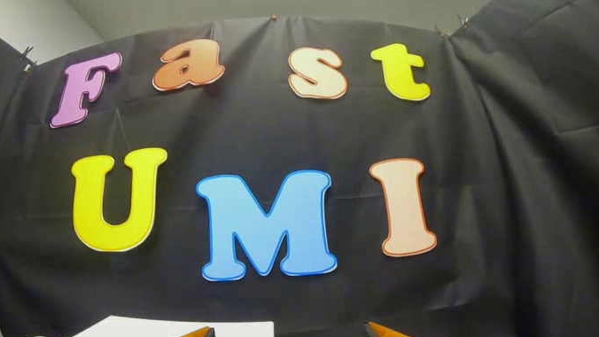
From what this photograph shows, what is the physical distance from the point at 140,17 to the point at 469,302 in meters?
2.706

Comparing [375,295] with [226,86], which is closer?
[375,295]

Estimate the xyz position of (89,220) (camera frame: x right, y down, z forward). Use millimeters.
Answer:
(-575, 136, 607)

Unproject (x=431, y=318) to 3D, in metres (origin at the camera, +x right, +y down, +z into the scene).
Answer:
(0.389, 0.461, 0.633)

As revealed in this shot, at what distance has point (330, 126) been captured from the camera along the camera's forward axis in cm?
81.7

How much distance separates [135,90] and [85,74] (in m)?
0.274

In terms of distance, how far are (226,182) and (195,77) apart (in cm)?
38.1

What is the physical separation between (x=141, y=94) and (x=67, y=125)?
0.285m

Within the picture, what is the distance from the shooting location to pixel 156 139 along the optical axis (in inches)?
27.61

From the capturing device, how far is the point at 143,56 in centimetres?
79.5

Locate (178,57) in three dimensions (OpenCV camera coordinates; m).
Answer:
(-0.379, -0.428, 0.802)

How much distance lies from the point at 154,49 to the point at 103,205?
61.1 cm

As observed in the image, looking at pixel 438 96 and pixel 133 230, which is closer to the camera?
pixel 133 230

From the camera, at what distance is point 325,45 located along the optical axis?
0.923 metres

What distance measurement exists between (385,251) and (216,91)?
702 millimetres

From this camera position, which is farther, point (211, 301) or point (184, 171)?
point (184, 171)

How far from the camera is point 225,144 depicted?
750mm

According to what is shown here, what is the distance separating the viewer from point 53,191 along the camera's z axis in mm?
618

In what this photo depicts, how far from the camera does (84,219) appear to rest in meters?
0.607

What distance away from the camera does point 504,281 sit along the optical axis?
24.66 inches

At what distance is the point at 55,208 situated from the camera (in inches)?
23.78
